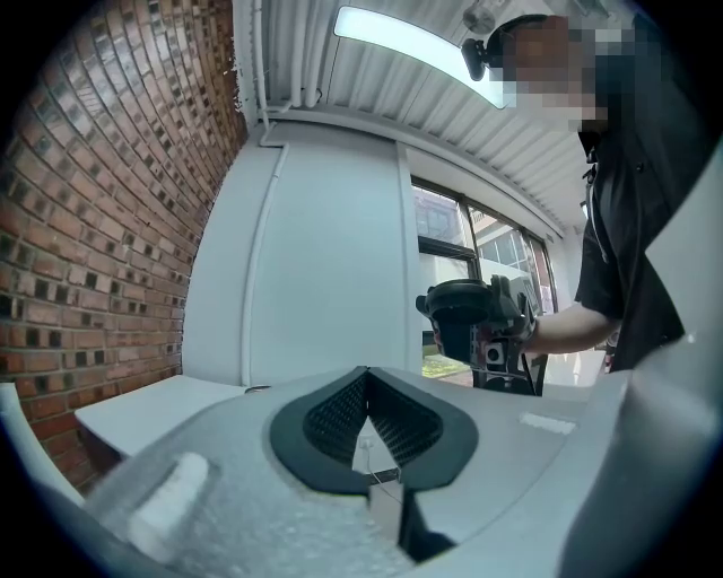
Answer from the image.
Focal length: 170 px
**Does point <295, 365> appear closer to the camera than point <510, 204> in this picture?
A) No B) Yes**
B

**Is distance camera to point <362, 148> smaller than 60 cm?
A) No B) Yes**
A

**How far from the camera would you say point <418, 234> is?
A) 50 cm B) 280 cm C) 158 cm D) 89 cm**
C

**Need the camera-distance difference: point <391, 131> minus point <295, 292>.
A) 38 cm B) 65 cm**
A

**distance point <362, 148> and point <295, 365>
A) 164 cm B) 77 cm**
A

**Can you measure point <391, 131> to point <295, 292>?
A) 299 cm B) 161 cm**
B

